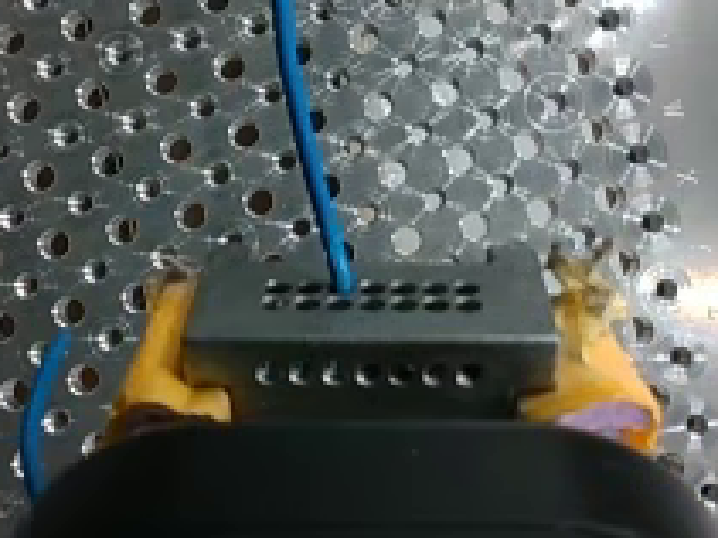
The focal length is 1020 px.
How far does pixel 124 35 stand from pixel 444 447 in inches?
9.26

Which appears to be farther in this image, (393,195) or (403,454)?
(393,195)

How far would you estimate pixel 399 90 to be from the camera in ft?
0.960

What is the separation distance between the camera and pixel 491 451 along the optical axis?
8.5 centimetres

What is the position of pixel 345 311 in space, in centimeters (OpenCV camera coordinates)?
(-0.2, 0.5, 12.5)

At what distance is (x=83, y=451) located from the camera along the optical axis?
296 mm

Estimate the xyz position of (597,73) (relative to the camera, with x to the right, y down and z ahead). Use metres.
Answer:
(0.069, -0.056, 0.293)

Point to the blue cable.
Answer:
[294, 76]

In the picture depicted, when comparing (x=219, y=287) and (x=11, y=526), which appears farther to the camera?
(x=11, y=526)

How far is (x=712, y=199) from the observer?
0.961ft

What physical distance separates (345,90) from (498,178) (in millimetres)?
51

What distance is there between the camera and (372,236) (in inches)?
11.55

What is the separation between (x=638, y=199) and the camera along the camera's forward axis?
0.961 feet

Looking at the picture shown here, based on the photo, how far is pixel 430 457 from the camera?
0.278 ft

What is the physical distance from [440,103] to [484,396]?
0.183 m

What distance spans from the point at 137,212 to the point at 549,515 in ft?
0.759

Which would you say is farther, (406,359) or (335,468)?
(406,359)

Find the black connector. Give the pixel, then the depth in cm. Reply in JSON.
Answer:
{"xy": [365, 328], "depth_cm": 12.2}

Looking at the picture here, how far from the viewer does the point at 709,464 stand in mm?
294
